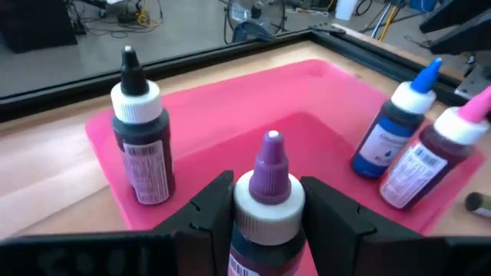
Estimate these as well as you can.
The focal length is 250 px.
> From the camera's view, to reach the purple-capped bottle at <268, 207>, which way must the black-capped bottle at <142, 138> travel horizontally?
right
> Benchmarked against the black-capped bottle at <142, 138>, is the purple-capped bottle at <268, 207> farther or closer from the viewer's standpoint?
closer
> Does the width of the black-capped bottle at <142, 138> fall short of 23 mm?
no
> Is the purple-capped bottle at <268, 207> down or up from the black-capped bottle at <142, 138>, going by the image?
down
